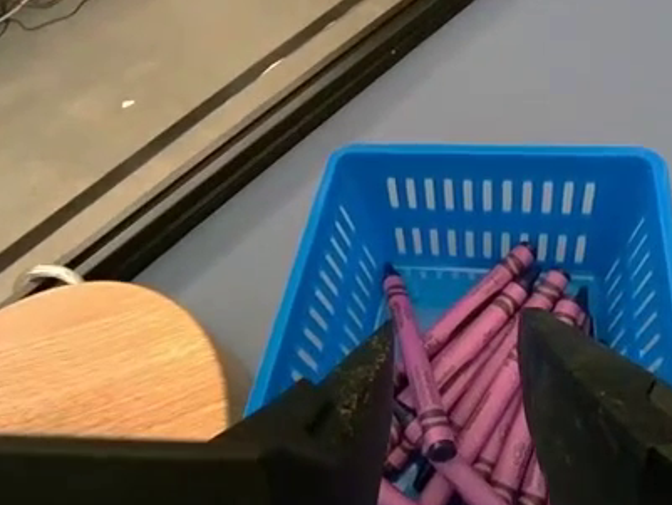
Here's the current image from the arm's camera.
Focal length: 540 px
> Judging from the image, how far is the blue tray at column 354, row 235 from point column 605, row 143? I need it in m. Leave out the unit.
0.134
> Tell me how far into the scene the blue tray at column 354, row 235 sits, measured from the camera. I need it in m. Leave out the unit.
0.204
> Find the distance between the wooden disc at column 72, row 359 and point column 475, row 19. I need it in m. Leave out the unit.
0.277
